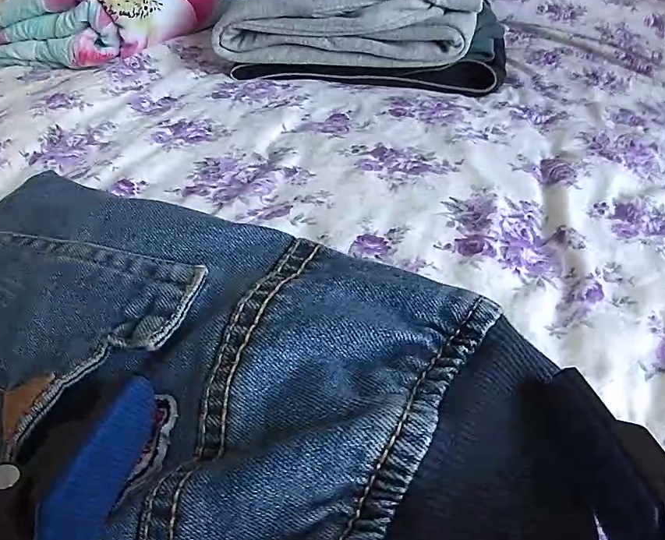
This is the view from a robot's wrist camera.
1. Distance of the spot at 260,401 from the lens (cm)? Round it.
approx. 10 centimeters
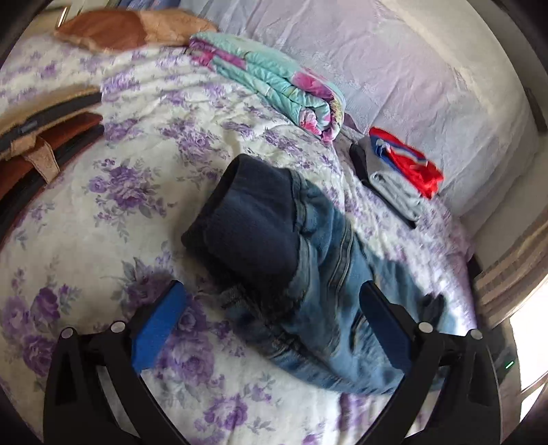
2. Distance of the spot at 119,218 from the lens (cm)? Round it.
approx. 10 centimeters
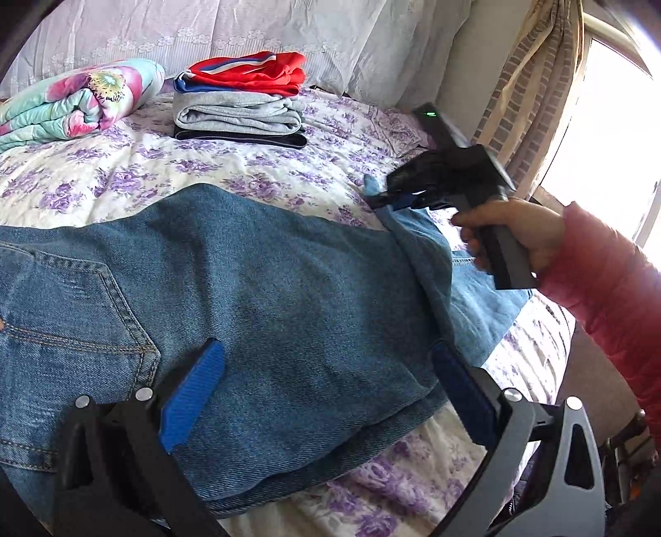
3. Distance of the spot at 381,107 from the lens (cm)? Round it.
approx. 80 centimeters
